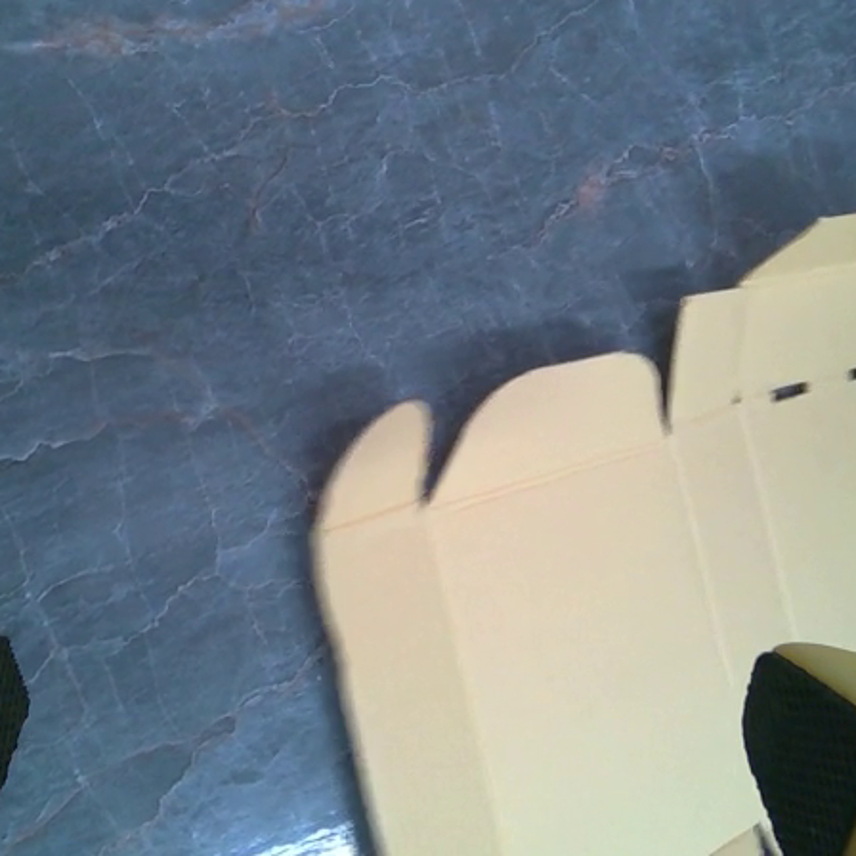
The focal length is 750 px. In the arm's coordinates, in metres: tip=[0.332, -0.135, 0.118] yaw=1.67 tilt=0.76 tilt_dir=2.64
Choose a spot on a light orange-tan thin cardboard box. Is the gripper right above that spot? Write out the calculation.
Light orange-tan thin cardboard box: at (551, 625)
Where the gripper would land: (187, 597)
Offset right in the picture ~ 0.112 m
Offset up in the picture ~ -0.014 m
Picture right, in the arm's axes = (cos(yaw), sin(yaw)) = (cos(1.67), sin(1.67)) = (-0.099, 0.995)
Picture up, in the arm's axes = (-sin(yaw), cos(yaw)) = (-0.995, -0.099)
Move = offset right * picture right + offset up * picture up = 0.112 * (-0.099, 0.995) + (-0.014) * (-0.995, -0.099) = (0.003, 0.113) m
New position = tip + move = (0.332, -0.135) + (0.003, 0.113) = (0.335, -0.022) m
Length of the move = sqrt(0.003**2 + 0.113**2) = 0.113 m
Lined up (within 0.02 m)? 0.113 >= 0.02, so no
